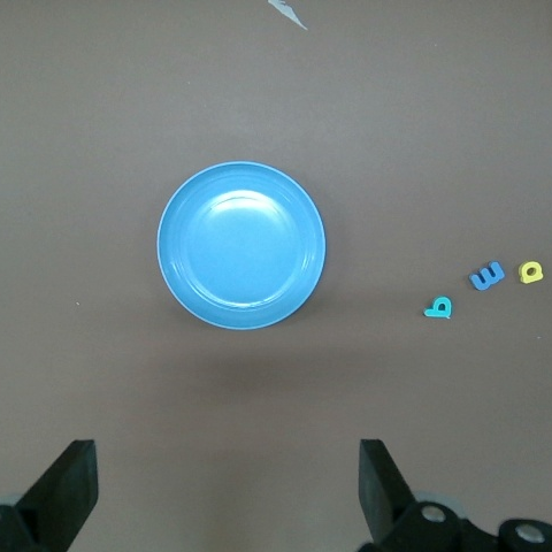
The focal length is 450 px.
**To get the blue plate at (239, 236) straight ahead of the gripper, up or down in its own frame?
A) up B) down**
A

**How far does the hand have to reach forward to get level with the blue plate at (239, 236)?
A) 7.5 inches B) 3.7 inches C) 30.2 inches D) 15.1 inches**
D

